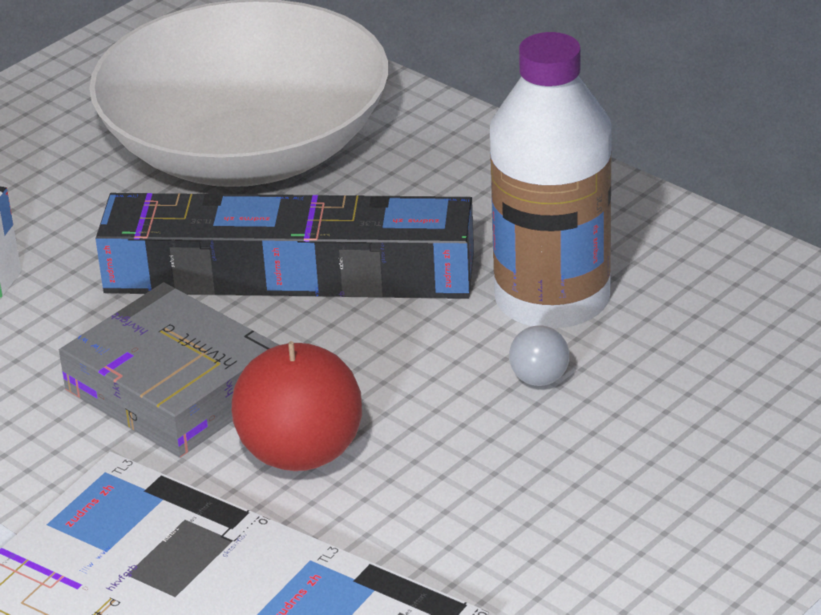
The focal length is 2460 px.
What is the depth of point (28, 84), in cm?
149.0
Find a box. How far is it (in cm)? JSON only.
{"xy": [288, 245], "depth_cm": 128.6}
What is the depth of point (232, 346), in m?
1.23
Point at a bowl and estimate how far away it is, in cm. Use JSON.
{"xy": [240, 90], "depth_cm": 146.0}
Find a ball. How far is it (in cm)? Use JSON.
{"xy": [539, 355], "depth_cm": 121.8}
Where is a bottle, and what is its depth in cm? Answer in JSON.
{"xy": [551, 190], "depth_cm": 122.3}
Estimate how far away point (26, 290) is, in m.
1.32
